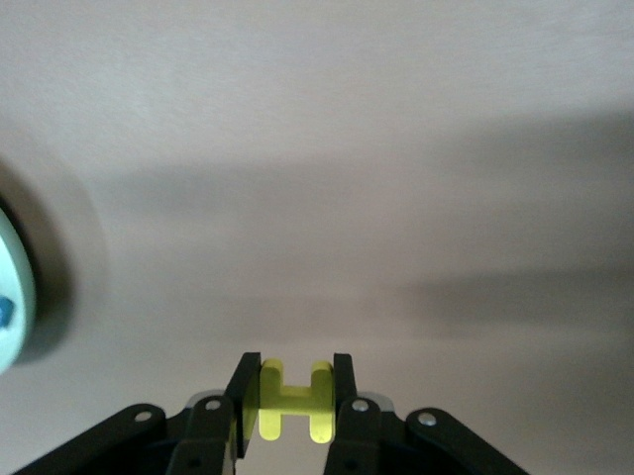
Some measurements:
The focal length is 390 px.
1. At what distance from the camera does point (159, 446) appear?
10.5 centimeters.
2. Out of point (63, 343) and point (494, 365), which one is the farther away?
Point (63, 343).
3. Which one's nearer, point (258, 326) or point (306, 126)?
Point (306, 126).
